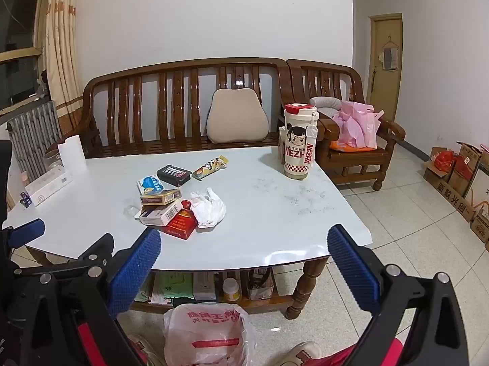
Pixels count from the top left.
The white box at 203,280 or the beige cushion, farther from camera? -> the beige cushion
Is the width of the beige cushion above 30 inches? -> no
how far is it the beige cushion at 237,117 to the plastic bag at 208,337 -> roughly 48.8 inches
